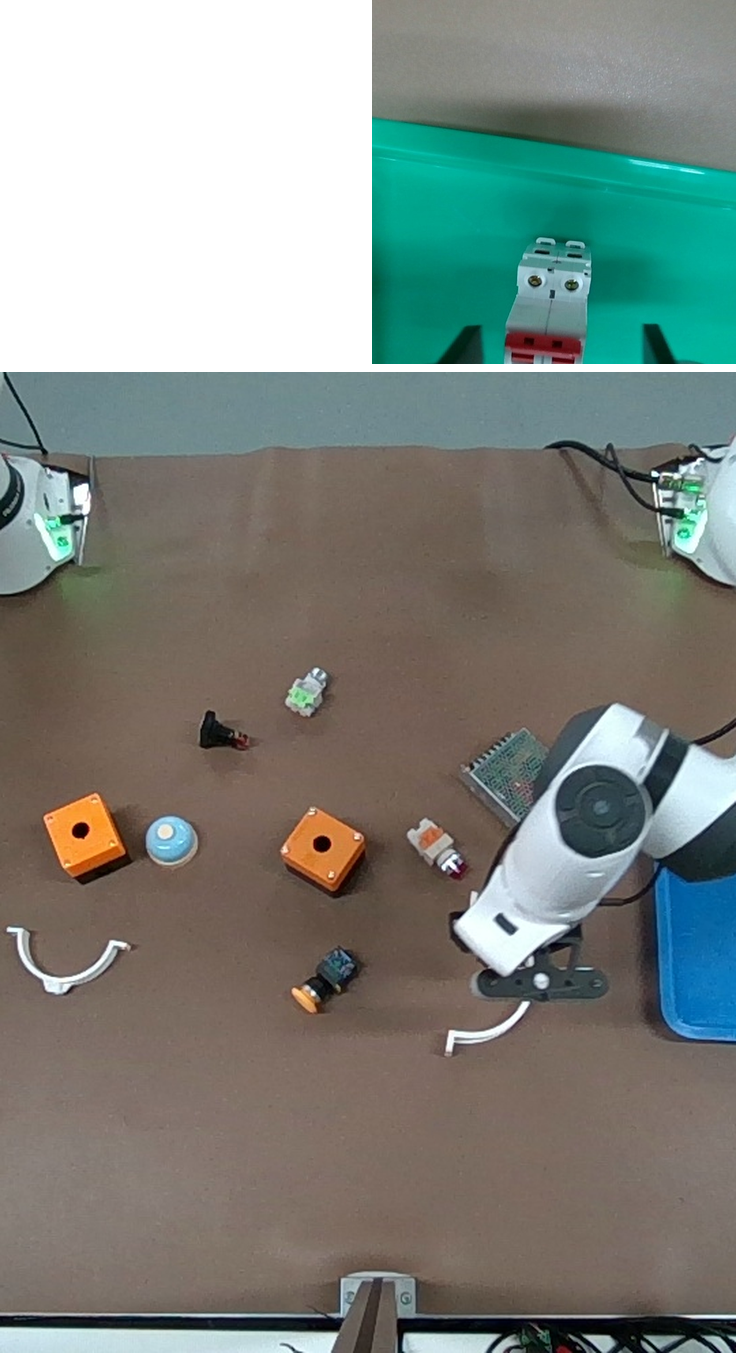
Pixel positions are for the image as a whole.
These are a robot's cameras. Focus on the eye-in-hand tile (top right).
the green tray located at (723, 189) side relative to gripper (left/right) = right
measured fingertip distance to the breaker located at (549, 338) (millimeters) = 20
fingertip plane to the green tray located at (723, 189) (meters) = 0.013
